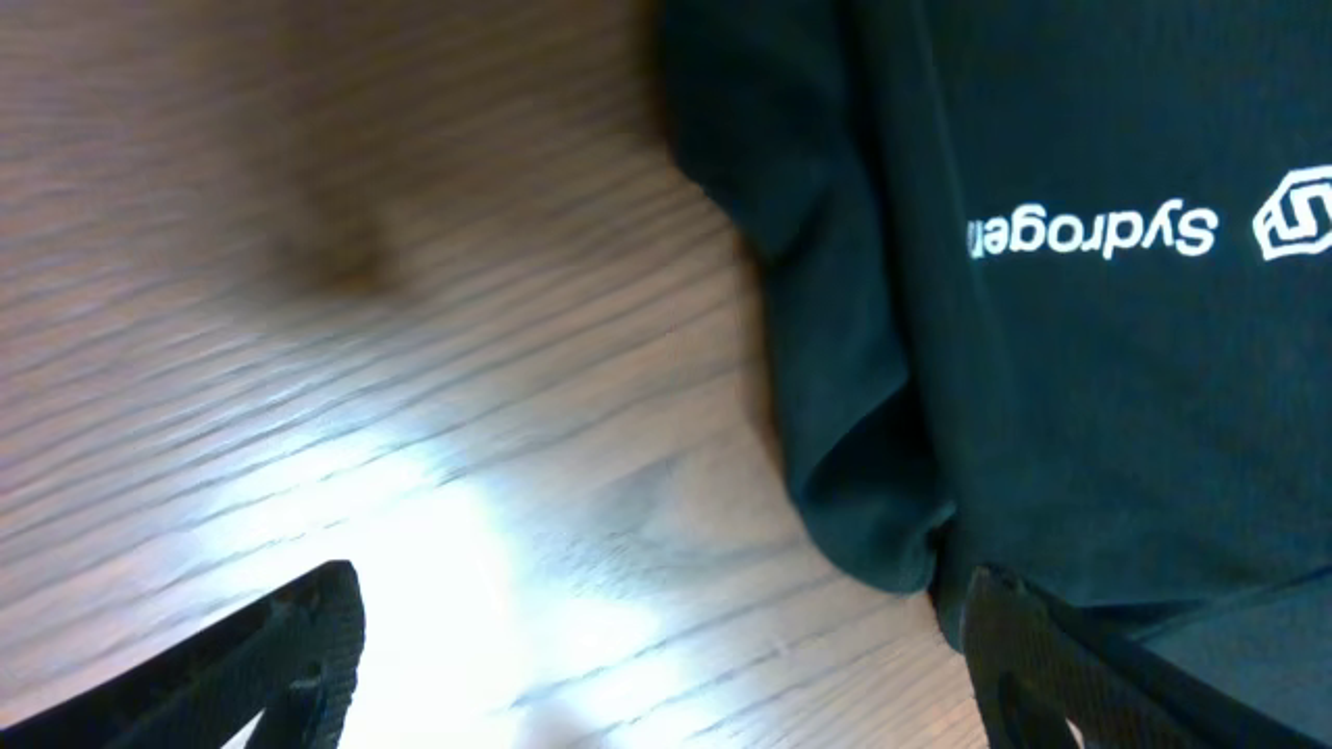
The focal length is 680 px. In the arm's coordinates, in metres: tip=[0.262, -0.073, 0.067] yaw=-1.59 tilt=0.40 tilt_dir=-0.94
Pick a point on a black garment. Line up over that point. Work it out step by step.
Black garment: pixel (1052, 356)
Where the gripper would land: (559, 453)
Error right in the picture ≈ 0.122 m
Error up in the picture ≈ 0.023 m
Picture right, in the arm's axes = (cos(yaw), sin(yaw)) = (cos(-1.59), sin(-1.59)) = (-0.019, -1.000)
Picture up, in the arm's axes = (-sin(yaw), cos(yaw)) = (1.000, -0.019)
Move = error right × picture right + error up × picture up = 0.122 × (-0.019, -1.000) + 0.023 × (1.000, -0.019) = (0.021, -0.122) m
New position = tip + move = (0.262, -0.073) + (0.021, -0.122) = (0.283, -0.195) m
Length of the move = √(0.021² + (-0.122)²) = 0.124 m
Already lined up (within 0.02 m)? 0.124 ≥ 0.02, so no
